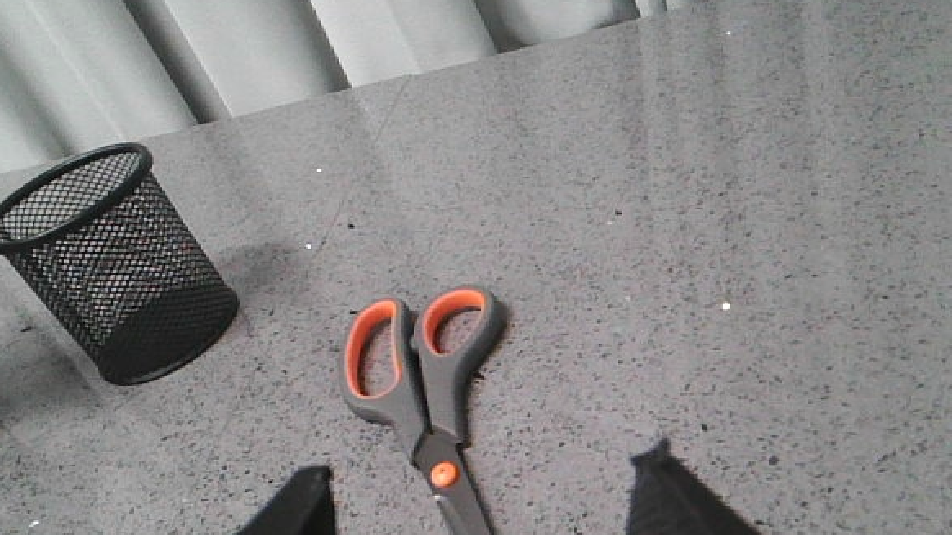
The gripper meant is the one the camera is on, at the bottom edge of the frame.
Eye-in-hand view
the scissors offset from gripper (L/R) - Left 24 mm.
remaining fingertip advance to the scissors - 200 mm.
